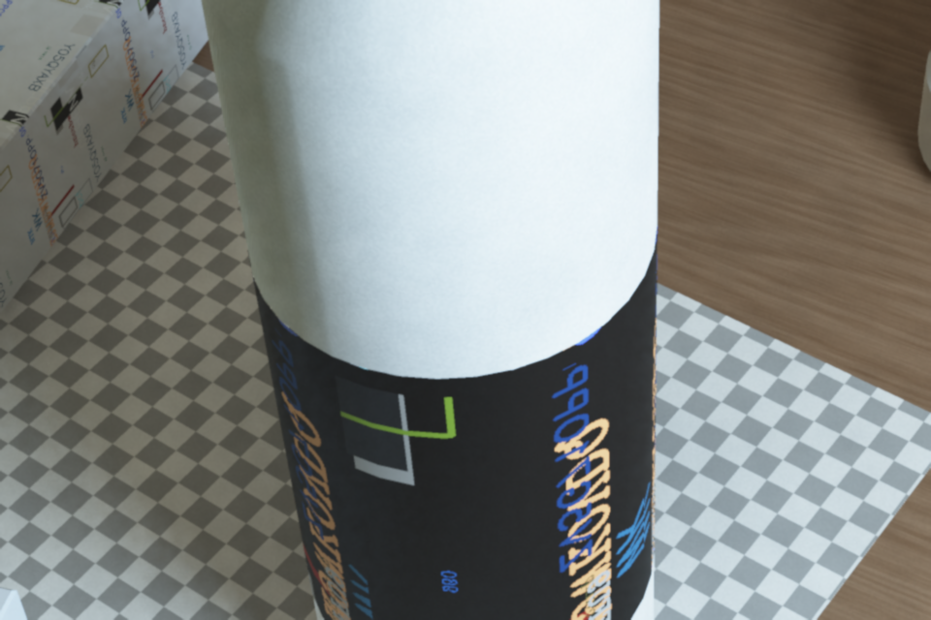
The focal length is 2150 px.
Let me know whether point (449, 249) is farther from the camera than 500mm.
No

Let me know whether point (827, 325) is farther from the camera than 310mm.
Yes

Let me know whether point (685, 81) is farther from the camera than 500mm.
Yes

Let me know whether point (173, 349) is farther from the camera than 400mm.
Yes

